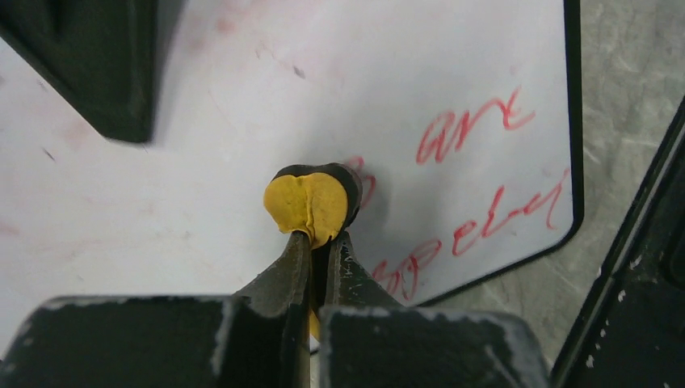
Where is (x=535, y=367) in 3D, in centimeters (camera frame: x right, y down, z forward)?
(1.7, 1.5, 3.1)

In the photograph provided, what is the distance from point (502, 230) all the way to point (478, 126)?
0.066 m

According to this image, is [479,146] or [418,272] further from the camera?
[418,272]

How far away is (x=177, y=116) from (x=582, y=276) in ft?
0.709

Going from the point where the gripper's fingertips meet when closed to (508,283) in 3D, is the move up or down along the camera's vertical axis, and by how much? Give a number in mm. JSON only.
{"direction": "down", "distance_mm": 32}

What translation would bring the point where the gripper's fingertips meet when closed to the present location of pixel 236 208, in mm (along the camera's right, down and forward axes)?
(-40, -12, 4)

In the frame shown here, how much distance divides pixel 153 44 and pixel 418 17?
0.085 m

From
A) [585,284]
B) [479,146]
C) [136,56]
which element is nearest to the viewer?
[136,56]

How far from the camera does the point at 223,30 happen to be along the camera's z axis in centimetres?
11.1

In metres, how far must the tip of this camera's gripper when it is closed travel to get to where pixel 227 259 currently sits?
0.055

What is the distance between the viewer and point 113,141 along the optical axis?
12.8 centimetres

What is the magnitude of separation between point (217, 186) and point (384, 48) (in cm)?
8.5

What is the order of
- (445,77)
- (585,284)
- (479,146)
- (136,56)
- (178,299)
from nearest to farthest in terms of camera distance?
(178,299) < (136,56) < (445,77) < (479,146) < (585,284)

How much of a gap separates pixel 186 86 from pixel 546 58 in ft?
0.433

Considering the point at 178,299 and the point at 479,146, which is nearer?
the point at 178,299

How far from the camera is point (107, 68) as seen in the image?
0.340ft

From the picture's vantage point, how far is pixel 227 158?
13.8 cm

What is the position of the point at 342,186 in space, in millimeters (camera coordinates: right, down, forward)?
(0, -3, 122)

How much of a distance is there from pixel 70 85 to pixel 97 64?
0.011 meters

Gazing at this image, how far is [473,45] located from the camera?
12.3 cm

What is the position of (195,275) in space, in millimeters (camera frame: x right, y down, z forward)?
(-73, 39, 173)

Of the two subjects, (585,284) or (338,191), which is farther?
(585,284)

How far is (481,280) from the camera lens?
203 millimetres

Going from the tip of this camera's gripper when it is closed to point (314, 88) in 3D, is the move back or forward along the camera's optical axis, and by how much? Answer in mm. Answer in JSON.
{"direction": "back", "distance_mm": 23}

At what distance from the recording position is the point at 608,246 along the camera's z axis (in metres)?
0.191

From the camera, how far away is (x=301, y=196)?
0.124 metres

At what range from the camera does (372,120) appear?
0.447 feet
